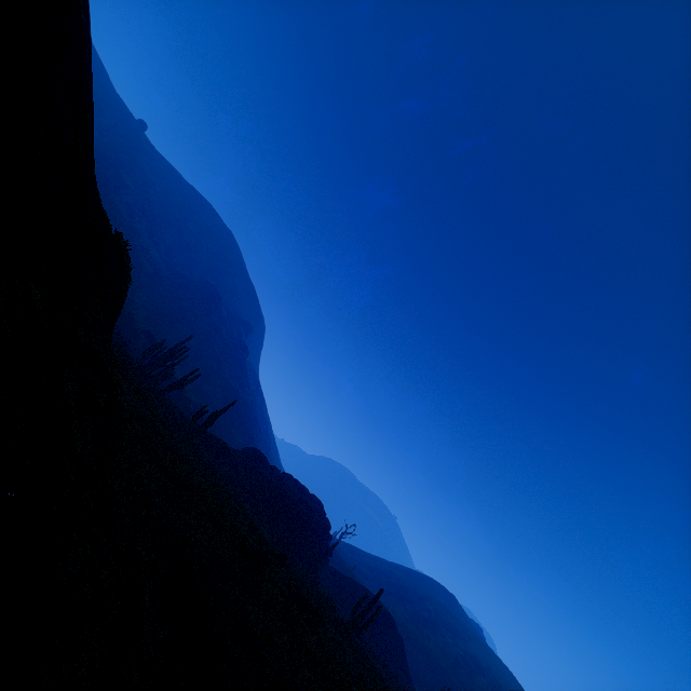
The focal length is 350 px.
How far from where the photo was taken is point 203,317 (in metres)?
73.4

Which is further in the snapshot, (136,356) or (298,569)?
(136,356)

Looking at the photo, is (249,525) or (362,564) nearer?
(249,525)

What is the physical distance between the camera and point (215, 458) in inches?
1190

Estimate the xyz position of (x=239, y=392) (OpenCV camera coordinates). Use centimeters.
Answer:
(-2207, 975, 7169)

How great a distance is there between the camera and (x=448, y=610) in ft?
249

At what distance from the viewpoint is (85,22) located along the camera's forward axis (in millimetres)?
4602

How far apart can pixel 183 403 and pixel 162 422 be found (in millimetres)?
31393

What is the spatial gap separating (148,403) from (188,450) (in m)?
3.11

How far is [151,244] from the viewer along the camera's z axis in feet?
248

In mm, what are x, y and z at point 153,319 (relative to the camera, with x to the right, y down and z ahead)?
(-33749, -4658, 60844)

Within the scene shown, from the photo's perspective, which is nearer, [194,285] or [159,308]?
[159,308]

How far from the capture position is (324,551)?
34656 mm

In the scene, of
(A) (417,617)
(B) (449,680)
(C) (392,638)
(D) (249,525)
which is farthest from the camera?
(A) (417,617)

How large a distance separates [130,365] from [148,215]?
71.3m

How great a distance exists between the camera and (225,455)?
31844mm

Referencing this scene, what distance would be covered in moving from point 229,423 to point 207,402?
5.54 metres

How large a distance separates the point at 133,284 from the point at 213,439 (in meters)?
42.9

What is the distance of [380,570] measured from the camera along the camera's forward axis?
254ft

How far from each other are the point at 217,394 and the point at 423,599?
59.7m

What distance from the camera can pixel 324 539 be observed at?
34.5 meters

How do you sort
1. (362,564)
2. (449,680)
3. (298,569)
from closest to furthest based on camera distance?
(298,569) < (449,680) < (362,564)

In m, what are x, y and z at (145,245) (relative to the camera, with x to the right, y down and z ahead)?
(-40.87, -20.38, 70.50)
